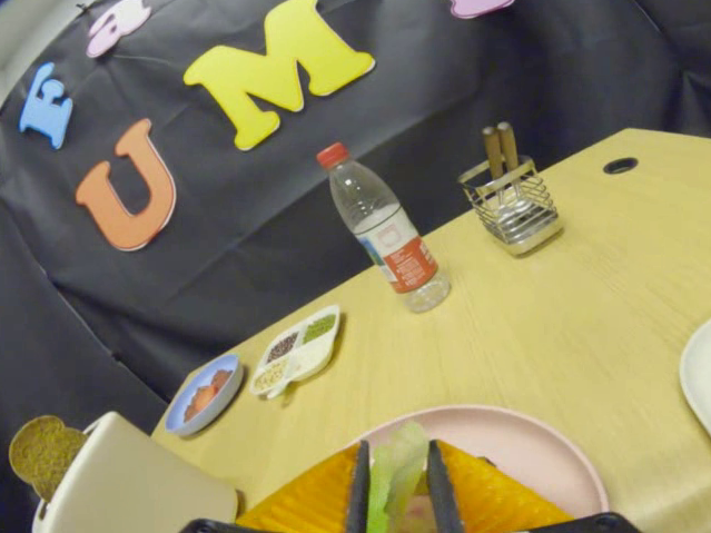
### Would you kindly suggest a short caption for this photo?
Gripper holding a pale green item over a table

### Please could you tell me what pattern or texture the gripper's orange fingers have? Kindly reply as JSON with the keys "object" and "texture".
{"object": "orange gripper fingers", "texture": "ridged"}

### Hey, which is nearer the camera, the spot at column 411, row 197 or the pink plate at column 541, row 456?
Between the pink plate at column 541, row 456 and the spot at column 411, row 197, the nearer to the camera turns out to be the pink plate at column 541, row 456.

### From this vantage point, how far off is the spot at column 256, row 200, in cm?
The spot at column 256, row 200 appears at a camera distance of 77.4 cm.

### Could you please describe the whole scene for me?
A light wooden table stands in front of a dark fabric backdrop decorated with colourful letters. On the table are a clear bottle with a red cap, a metal basket holding utensils, and several dishes, some with food in them. At the bottom of the view, a gripper with orange fingers holds something pale green over a pink plate.

